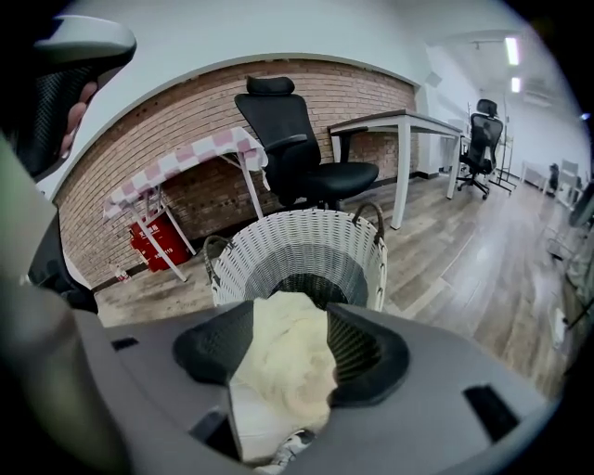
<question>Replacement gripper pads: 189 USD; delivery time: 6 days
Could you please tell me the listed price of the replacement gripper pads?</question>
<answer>189 USD</answer>
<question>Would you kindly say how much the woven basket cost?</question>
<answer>Sorry, the photo can't show that.</answer>
<question>Can you estimate how far the black office chair @ (x=297, y=149) is from the surface at (x=168, y=302)? Use centimeters.</question>
<answer>130.0</answer>
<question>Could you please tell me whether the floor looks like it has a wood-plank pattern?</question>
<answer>Yes, it does.</answer>
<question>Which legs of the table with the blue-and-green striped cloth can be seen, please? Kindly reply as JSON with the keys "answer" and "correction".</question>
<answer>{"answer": null, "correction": "The tablecloth is pink and white checked, not blue-and-green striped."}</answer>
